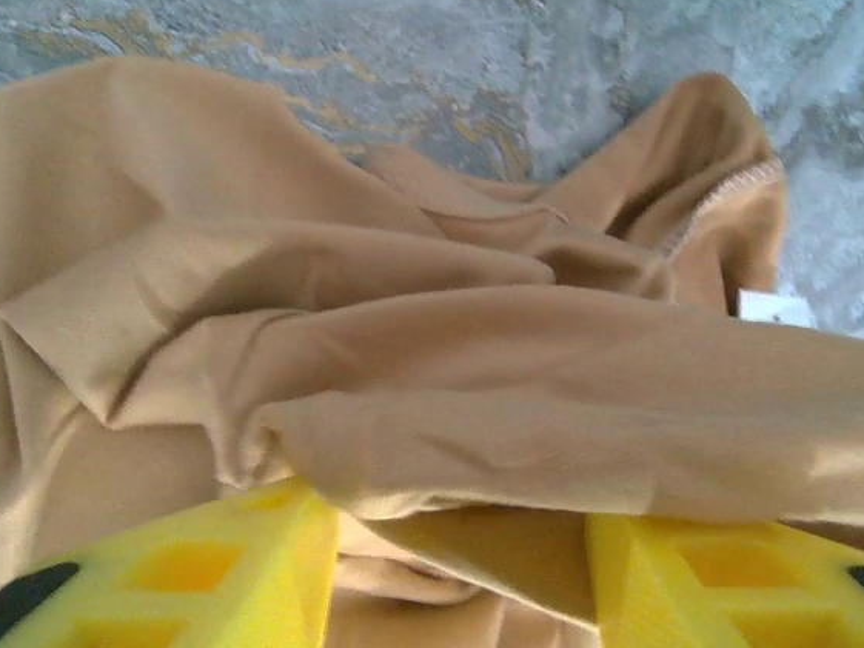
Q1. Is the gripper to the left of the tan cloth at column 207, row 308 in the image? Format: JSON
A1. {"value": false}

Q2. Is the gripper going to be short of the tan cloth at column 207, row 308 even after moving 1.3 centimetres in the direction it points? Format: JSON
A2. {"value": true}

